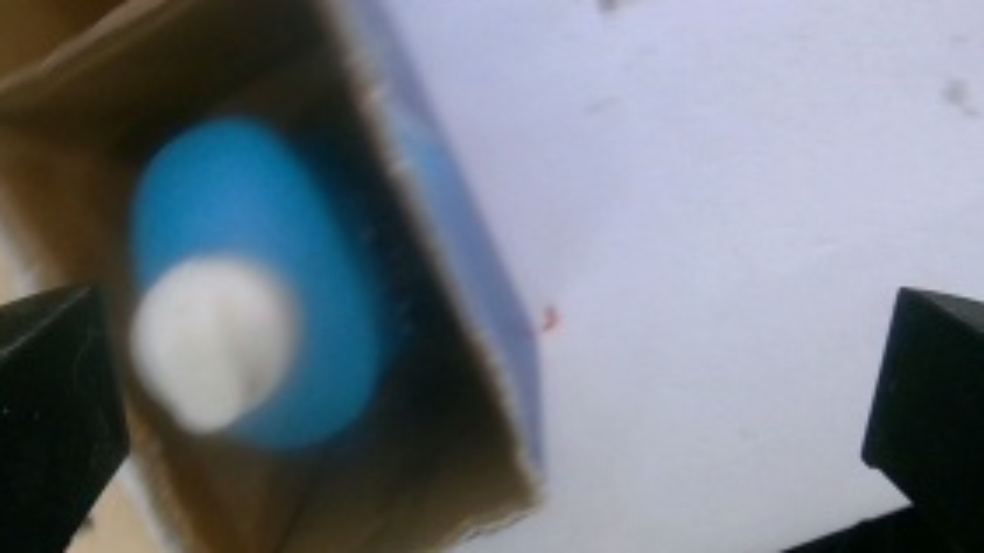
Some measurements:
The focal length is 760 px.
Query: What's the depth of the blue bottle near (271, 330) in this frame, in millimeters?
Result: Close to 152 millimeters.
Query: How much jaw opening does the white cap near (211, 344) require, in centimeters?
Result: That'd be about 3.4 centimeters.
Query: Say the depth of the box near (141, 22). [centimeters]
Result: The camera is 17.7 centimeters from the box near (141, 22).
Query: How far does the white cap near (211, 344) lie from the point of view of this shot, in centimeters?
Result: Roughly 14.4 centimeters from the viewpoint.
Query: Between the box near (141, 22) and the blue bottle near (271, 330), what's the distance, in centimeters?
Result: 8.2 centimeters
